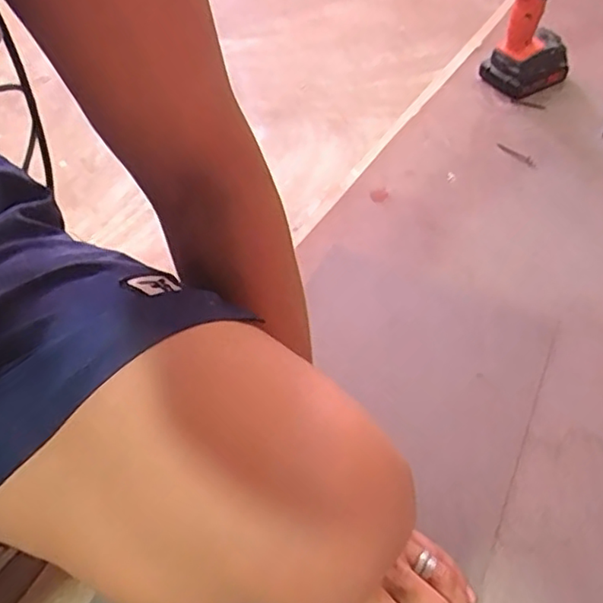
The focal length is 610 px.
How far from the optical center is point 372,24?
3.786ft

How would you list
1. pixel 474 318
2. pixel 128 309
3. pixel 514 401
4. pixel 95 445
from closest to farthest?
pixel 95 445
pixel 128 309
pixel 514 401
pixel 474 318

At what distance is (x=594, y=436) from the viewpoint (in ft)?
1.671

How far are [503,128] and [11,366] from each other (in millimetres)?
667

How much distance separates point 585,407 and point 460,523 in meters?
0.155

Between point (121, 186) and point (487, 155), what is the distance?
52.9cm

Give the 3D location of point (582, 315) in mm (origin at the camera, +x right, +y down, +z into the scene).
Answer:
(269, 12, 572)

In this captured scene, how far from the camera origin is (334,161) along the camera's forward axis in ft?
3.083

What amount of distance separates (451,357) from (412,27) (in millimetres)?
899

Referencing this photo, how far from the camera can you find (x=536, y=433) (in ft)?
1.676

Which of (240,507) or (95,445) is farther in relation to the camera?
(95,445)

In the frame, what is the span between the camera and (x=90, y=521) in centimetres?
28.5

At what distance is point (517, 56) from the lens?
0.811 metres

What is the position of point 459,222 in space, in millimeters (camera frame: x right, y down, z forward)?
(177, -89, 665)

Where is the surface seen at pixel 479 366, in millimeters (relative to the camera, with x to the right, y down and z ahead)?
(161, 57, 549)

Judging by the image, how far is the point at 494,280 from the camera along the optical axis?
0.613 meters

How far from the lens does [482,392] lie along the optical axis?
535mm

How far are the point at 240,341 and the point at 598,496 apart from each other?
340 millimetres

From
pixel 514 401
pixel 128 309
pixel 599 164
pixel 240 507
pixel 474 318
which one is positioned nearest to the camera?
pixel 240 507

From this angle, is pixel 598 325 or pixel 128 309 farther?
pixel 598 325

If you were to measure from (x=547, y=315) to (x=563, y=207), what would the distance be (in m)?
0.164

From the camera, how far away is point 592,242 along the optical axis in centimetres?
63.0
